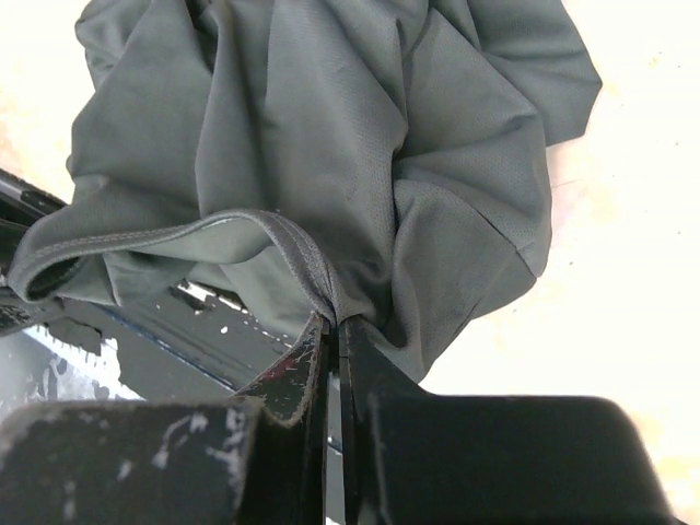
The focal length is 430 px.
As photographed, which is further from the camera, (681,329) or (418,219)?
(681,329)

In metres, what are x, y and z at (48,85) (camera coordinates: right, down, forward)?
(-0.253, -0.151, 0.356)

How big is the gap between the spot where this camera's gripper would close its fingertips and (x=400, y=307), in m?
0.03

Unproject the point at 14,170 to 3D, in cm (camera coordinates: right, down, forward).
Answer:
(-30.5, -8.7, 38.5)

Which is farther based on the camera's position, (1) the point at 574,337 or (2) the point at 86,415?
(1) the point at 574,337

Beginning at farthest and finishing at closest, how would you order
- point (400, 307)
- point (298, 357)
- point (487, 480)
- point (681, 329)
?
1. point (681, 329)
2. point (400, 307)
3. point (298, 357)
4. point (487, 480)

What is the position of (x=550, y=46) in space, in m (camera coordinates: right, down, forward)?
(0.100, -0.109, 0.211)

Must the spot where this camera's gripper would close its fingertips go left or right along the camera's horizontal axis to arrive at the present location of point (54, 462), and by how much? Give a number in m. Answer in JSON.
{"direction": "left", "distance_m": 0.018}

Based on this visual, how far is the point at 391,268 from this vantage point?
0.577 ft

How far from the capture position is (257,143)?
221 mm

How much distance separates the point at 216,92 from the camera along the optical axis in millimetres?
219

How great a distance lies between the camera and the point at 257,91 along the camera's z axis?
226 millimetres

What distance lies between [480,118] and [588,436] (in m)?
0.20

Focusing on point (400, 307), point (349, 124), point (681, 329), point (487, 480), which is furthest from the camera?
point (681, 329)

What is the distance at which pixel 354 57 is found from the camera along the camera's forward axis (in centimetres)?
19.7

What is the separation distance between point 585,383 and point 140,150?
0.918 feet

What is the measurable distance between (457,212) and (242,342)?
198mm

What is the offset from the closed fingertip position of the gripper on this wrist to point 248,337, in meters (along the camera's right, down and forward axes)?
(-0.070, 0.032, 0.163)

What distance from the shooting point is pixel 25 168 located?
37.9 cm

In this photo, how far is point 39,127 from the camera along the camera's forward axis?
0.37 meters

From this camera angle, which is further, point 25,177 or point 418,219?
point 25,177

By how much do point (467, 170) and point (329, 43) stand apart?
87 millimetres

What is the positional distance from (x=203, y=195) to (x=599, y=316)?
0.704ft

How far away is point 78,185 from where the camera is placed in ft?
0.73

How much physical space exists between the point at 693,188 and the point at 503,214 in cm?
10.2

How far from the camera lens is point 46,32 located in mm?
349

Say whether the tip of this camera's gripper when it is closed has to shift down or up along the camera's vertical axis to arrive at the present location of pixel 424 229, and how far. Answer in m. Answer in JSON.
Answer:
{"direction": "up", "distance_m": 0.036}
